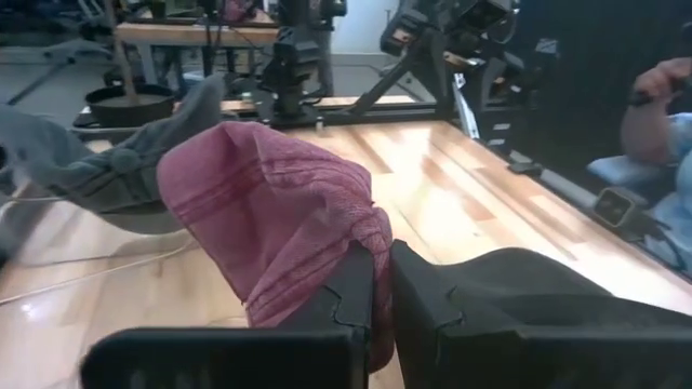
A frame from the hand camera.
[request] What is the depth value of point [279, 189] (meters)?
[reply] approx. 0.123 metres
[request] Check whether the distance from the camera to point [321, 109] is below 2 metres.
[reply] yes
[request] Okay, point [450, 64] versus point [530, 59]: which one's closer to the camera?
[reply] point [450, 64]
[request] How much is the distance from point [321, 109] to point [530, 59] (meters)?
[reply] approx. 0.530 metres
[request] How much is the distance from point [279, 189] to point [450, 64] (meters)?
[reply] approx. 0.387 metres
[request] how far away is point [175, 313] from point [58, 291]
Give it in meters.
[reply] approx. 0.120 metres
[request] What's the distance to point [58, 291] from the camera position (meters)?
[reply] approx. 0.334 metres
[request] Point [303, 270] — depth (meters)?
[reply] approx. 0.114 metres
